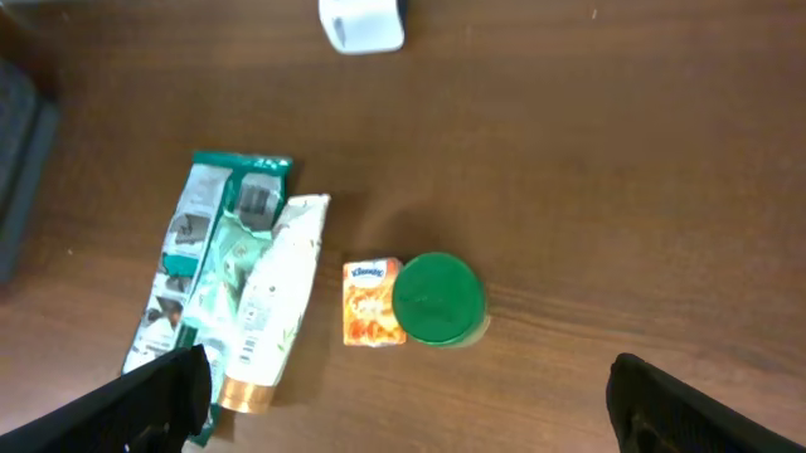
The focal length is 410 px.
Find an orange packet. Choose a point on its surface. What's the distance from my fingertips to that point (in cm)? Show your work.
Where the fingertips would meet: pixel (398, 375), depth ≈ 9.5 cm
Orange packet: pixel (373, 329), depth ≈ 36.2 cm
Forward = object depth − fingertip depth = 36.2 − 9.5 = 26.7 cm
Right of the fingertips ≈ -2.3 cm
Down from the fingertips ≈ 5.7 cm
Distance = √(forward² + right² + down²) = √(26.7² + (-2.3)² + 5.7²) = 27.4 cm
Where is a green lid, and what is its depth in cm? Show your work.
Pixel: (437, 293)
Edges: (439, 253), (439, 345)
Span in the image = 345 − 253 = 92 px
True span ≈ 6.5 cm
Depth = focal length × true span / span in the image = 410 × 6.5 / 92 = 29.0 cm
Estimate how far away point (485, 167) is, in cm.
40.5
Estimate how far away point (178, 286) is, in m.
0.44
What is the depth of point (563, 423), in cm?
32.2
